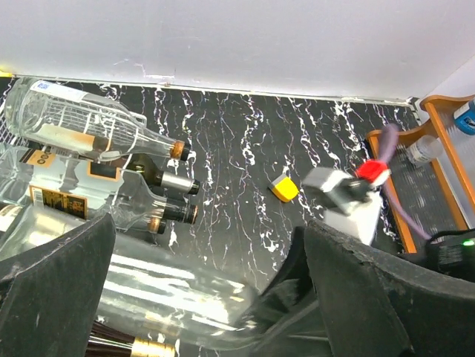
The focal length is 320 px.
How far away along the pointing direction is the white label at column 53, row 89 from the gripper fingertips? Something like 29.7 centimetres.
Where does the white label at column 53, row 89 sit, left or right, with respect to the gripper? Pretty sure it's left.
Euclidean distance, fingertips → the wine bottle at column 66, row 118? My estimate: 40.3 centimetres.
